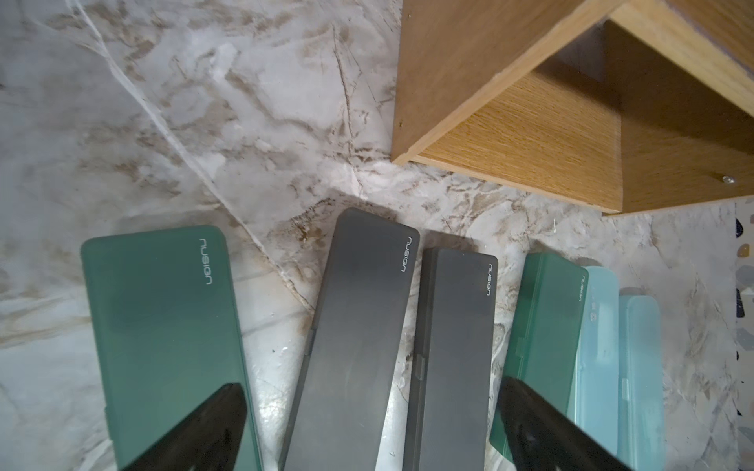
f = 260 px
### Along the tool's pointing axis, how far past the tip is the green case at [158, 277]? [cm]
7.0

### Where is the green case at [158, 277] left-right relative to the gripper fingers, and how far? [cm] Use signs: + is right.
-12.7

